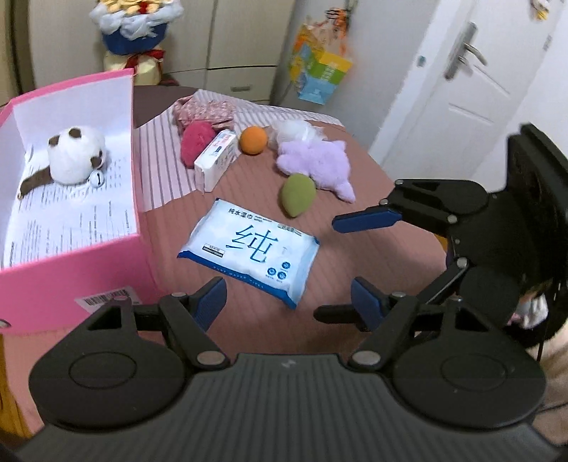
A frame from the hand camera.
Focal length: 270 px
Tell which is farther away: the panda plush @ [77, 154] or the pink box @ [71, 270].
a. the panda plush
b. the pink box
a. the panda plush
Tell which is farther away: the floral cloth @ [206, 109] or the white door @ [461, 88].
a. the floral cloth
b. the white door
b. the white door
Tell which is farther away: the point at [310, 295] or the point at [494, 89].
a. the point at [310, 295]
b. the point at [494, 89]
b. the point at [494, 89]
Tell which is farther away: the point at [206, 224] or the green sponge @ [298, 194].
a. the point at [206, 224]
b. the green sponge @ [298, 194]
b. the green sponge @ [298, 194]
